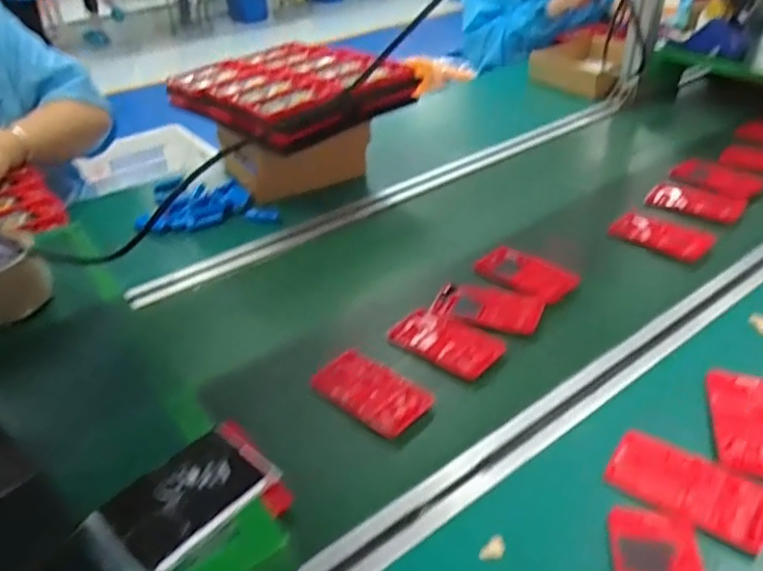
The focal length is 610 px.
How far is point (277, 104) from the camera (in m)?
0.903
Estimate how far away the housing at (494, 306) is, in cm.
71.2
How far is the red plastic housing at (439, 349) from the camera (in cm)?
67.0
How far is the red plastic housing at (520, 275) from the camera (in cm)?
76.1
